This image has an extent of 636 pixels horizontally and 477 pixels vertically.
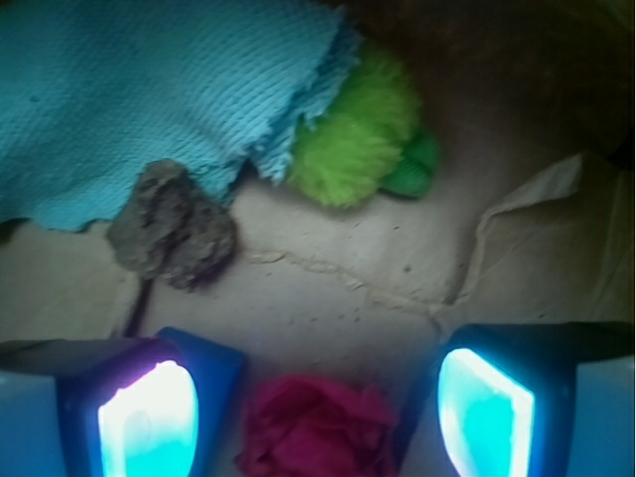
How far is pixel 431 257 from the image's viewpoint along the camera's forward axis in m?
0.114

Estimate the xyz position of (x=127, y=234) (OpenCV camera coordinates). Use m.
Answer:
(-0.047, -0.002, 0.088)

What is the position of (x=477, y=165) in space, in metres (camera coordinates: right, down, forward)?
(0.061, -0.027, 0.111)

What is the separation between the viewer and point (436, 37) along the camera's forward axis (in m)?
0.098

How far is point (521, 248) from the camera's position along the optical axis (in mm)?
103

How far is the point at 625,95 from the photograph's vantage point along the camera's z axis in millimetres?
88

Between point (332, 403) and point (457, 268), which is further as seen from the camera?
point (457, 268)

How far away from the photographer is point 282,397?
0.090 meters

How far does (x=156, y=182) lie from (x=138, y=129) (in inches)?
1.33

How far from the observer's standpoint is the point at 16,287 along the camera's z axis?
116 mm

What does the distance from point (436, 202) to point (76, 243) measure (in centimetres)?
13.1

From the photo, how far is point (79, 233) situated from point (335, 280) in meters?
0.095

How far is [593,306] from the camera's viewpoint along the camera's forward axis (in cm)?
10.5

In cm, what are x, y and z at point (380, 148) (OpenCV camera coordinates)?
(2.1, -2.5, 8.7)

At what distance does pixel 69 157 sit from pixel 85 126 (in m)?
0.012

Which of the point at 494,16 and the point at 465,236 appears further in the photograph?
the point at 465,236

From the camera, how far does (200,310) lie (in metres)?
0.117

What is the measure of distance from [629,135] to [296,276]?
123mm

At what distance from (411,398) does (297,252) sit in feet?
0.215

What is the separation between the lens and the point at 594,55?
0.274ft

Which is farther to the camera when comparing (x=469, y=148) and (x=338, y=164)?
(x=469, y=148)
